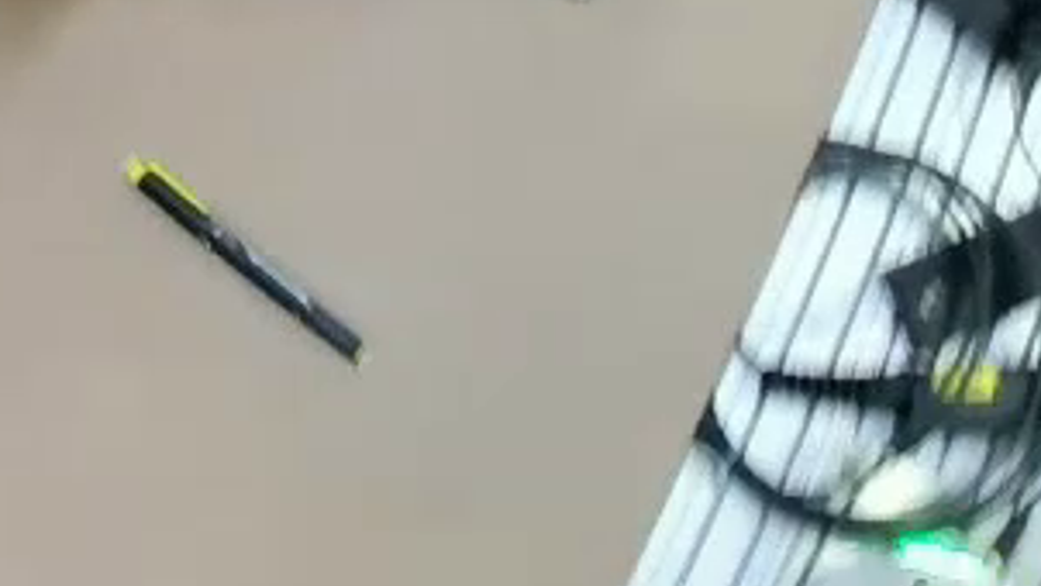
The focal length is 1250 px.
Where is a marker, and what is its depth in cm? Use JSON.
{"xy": [146, 177], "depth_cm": 53.1}
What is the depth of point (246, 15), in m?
0.56
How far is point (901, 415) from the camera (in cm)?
69.2
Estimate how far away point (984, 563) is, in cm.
63.2
